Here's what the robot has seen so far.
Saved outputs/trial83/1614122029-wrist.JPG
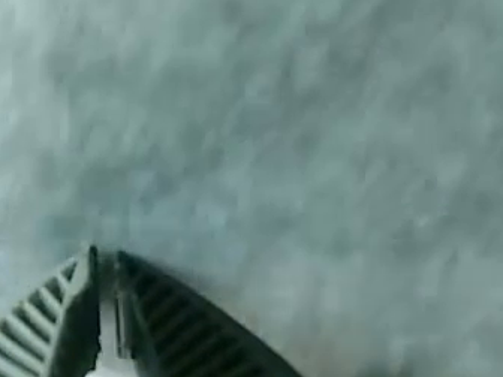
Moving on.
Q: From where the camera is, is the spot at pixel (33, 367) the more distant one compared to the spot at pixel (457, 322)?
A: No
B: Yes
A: A: No
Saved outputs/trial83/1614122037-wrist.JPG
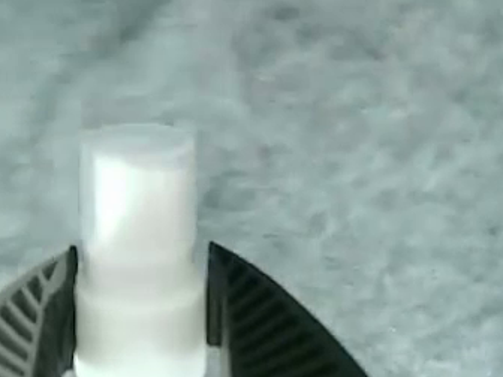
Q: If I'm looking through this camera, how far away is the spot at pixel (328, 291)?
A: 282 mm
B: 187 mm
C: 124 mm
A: B: 187 mm
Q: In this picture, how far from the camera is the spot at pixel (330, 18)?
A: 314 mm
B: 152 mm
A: B: 152 mm
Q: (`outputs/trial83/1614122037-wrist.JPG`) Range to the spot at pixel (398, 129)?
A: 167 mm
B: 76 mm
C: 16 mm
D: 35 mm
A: A: 167 mm
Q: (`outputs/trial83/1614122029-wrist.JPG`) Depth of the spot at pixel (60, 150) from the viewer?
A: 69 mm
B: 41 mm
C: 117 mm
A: C: 117 mm
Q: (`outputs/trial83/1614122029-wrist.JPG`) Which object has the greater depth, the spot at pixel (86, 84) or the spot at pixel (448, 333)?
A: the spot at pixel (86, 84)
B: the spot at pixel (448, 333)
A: B: the spot at pixel (448, 333)
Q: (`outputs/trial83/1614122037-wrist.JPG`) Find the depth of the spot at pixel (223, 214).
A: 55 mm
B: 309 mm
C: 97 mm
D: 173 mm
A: D: 173 mm
